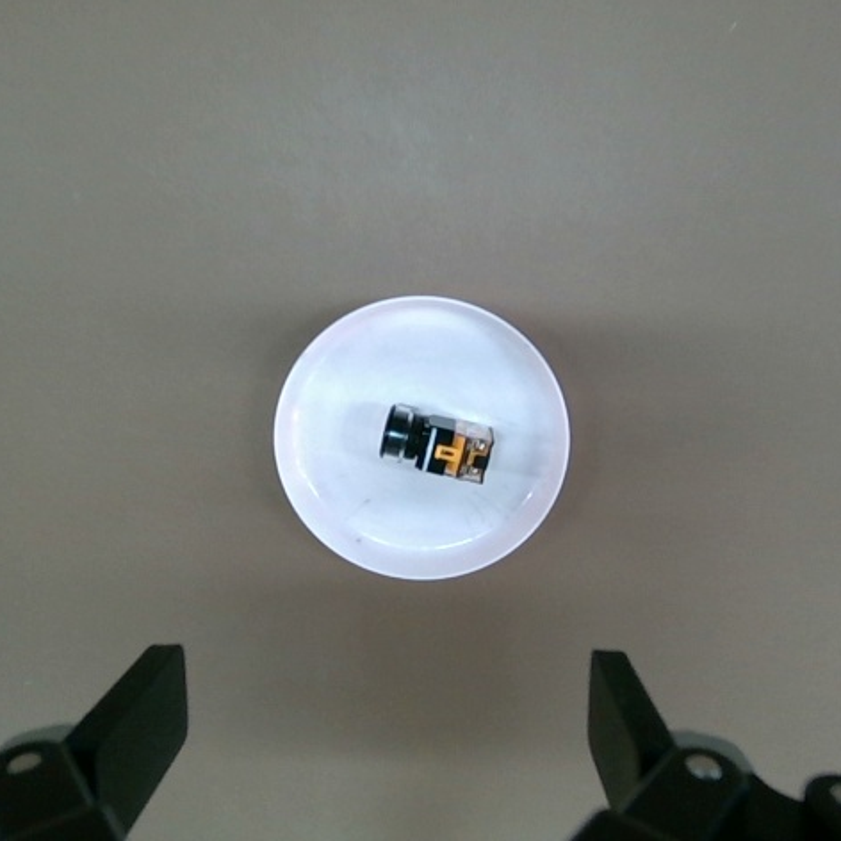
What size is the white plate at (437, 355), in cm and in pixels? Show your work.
Physical size ≈ 18.3 cm
Edge pixels: (275, 437), (569, 437)
Apparent size = 569 - 275 = 294 px
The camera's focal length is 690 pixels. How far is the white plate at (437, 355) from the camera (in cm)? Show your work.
Distance from the camera = focal length · physical size / apparent size = 690 · 18.3 / 294 = 42.9 cm
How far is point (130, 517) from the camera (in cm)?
46.3
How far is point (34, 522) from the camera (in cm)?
46.5
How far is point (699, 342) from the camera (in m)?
0.430
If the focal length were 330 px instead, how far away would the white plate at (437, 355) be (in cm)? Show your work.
Distance from the camera = focal length · physical size / apparent size = 330 · 18.3 / 294 = 20.5 cm
